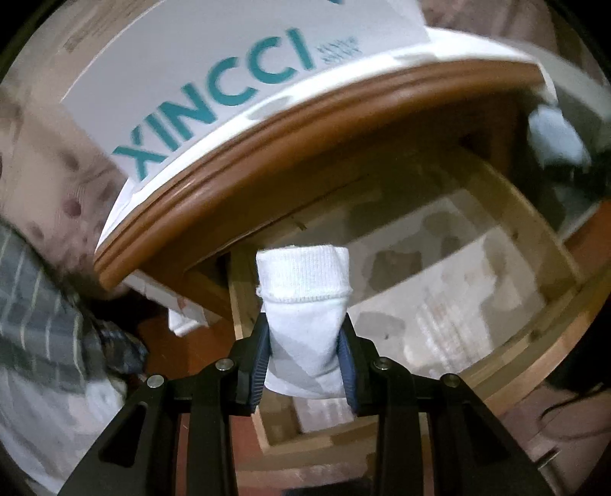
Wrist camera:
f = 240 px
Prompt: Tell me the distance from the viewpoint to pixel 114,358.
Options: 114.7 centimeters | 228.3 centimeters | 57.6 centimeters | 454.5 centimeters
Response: 57.6 centimeters

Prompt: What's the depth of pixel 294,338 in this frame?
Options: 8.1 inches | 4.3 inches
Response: 4.3 inches

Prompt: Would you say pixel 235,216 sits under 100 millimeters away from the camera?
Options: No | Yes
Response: No

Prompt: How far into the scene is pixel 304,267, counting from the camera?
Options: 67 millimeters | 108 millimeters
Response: 108 millimeters

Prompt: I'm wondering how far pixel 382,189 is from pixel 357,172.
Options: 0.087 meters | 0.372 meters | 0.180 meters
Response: 0.180 meters

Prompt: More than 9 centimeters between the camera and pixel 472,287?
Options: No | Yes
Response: Yes

